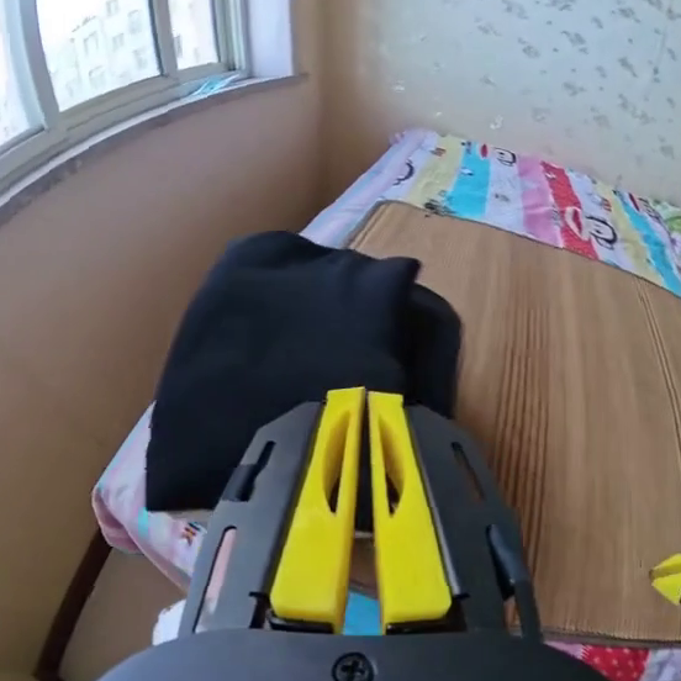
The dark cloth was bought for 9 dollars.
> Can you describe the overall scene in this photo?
A gripper with yellow fingers points towards a bed in the corner of a room, next to a window. A dark folded cloth lies partly on a brown wood-grain board, which rests on a colourful patterned sheet. The wall behind has a faded printed pattern, and pale buildings can be seen outside.
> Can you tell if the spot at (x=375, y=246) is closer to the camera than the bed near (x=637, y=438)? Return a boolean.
false
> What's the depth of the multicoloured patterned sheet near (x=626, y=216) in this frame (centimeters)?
85.3 cm
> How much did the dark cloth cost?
9 dollars
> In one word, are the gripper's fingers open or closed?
Closed
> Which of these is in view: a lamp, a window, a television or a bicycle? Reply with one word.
Window
